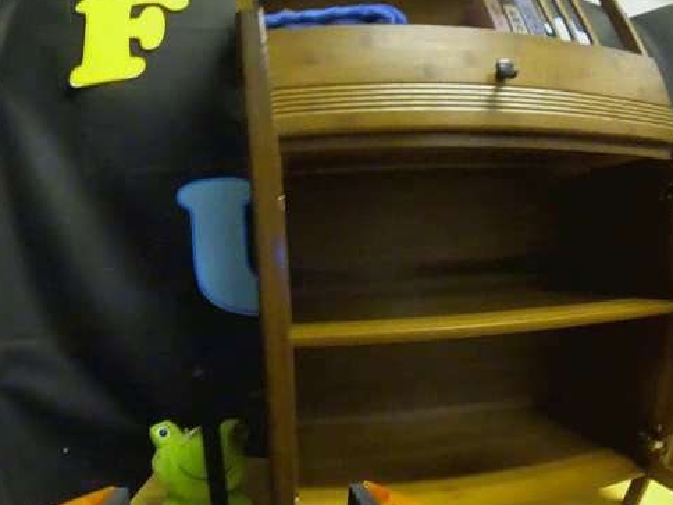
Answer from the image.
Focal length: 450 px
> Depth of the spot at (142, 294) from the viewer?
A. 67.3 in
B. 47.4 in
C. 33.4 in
C
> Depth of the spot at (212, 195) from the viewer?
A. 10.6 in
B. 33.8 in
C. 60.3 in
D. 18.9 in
B
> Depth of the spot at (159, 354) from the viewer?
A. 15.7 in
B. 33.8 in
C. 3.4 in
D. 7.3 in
B
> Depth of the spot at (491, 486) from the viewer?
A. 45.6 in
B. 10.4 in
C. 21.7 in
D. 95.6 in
C
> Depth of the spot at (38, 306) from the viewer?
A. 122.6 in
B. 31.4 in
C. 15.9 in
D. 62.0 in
B
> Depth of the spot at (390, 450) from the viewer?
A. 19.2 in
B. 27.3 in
B
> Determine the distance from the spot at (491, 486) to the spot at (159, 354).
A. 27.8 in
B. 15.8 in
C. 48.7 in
A
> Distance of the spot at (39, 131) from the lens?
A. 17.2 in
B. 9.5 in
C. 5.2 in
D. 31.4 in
D
